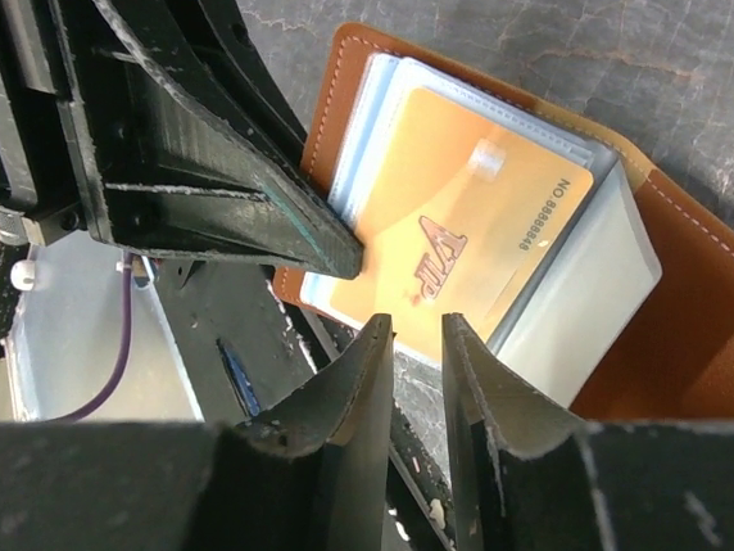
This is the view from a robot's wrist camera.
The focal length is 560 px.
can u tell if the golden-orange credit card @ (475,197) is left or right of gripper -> right
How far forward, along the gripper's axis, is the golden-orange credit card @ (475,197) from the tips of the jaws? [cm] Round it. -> 3
